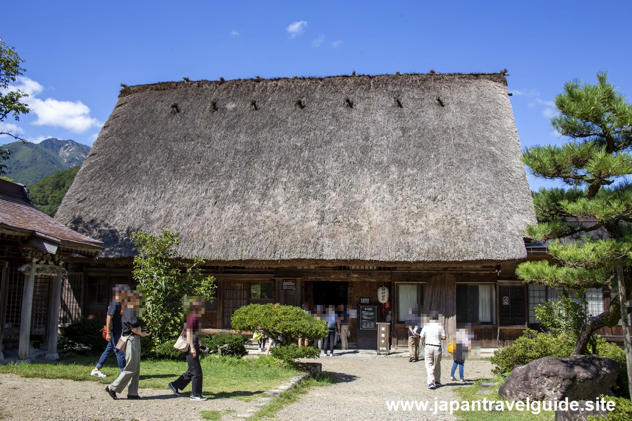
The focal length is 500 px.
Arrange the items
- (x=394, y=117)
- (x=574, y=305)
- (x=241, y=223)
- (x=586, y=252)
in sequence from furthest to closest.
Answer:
(x=394, y=117), (x=241, y=223), (x=574, y=305), (x=586, y=252)

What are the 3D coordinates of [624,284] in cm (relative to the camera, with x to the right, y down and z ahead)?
(514, 122, 826)

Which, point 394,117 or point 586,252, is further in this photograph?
point 394,117

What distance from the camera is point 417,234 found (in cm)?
1355

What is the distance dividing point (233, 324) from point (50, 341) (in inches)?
165

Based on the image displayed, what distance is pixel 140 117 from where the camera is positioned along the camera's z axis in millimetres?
18984

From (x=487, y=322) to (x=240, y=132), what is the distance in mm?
10260

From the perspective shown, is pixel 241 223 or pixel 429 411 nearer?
pixel 429 411

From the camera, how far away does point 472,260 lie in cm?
1287

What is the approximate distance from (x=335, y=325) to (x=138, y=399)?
24.3 feet

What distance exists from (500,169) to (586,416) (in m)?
9.92

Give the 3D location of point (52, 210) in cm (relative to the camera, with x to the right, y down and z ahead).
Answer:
(-1755, 0, 3306)

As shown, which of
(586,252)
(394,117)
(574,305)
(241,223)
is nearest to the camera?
(586,252)

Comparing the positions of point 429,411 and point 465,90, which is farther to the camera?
point 465,90

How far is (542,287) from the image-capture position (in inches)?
581

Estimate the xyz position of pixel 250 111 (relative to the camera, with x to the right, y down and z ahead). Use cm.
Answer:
(-243, -368, 1842)

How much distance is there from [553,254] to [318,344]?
8.28 m

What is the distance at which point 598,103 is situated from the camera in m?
8.09

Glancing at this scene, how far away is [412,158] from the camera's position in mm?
15734

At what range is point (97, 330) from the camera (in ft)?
40.2

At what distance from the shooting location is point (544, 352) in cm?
948

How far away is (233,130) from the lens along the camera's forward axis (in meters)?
17.7

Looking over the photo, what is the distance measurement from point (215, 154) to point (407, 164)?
254 inches
